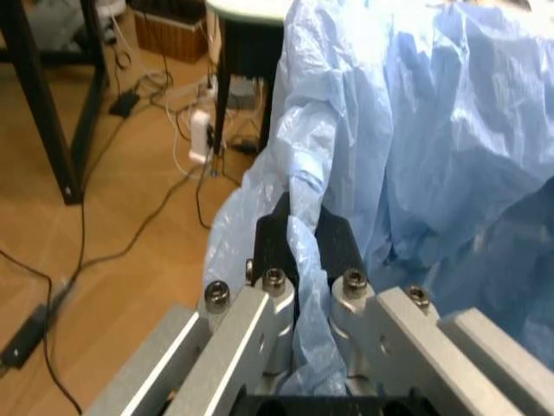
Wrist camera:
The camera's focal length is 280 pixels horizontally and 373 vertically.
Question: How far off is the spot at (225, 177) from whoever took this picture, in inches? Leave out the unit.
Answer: 50

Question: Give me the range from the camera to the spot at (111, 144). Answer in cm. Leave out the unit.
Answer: 128

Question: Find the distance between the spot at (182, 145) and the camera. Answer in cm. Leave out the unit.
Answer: 135

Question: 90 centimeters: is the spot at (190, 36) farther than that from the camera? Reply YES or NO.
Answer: YES

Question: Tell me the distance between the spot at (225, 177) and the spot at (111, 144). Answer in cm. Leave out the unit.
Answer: 54

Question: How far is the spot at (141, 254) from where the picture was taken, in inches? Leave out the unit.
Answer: 39

